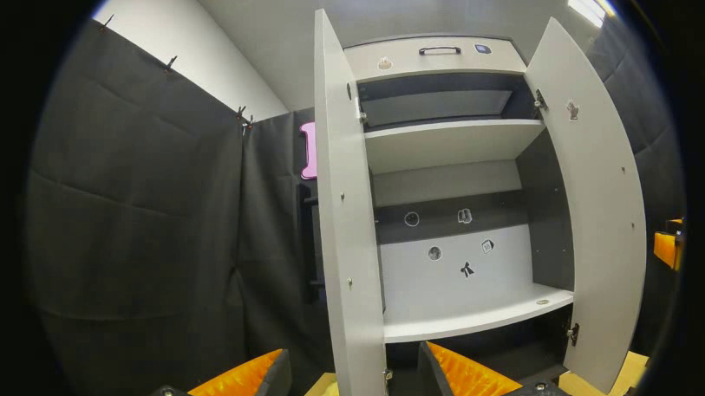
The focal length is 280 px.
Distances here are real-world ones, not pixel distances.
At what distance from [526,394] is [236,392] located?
0.391 ft

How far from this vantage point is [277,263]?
1.250 metres

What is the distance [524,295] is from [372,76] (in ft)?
2.404

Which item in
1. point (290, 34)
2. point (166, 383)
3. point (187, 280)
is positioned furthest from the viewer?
point (290, 34)

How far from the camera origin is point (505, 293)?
63.0cm

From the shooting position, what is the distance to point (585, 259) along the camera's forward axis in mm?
421

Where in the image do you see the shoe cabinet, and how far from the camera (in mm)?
(458, 163), 761 mm

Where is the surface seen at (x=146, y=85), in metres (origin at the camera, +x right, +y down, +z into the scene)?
(-0.957, -0.632, 0.928)

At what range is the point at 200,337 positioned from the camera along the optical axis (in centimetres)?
93.6

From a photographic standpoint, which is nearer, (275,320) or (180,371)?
(180,371)

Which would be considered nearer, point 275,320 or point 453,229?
point 453,229

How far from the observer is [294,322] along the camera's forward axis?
1147 millimetres

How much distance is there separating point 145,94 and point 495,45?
1380 mm

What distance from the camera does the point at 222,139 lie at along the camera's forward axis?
1.445m

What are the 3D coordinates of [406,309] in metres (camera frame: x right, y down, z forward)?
(0.148, 0.343, 0.685)

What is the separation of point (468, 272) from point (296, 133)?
3.858 ft

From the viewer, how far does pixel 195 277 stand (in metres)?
1.043

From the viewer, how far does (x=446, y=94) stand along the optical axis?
0.684 meters
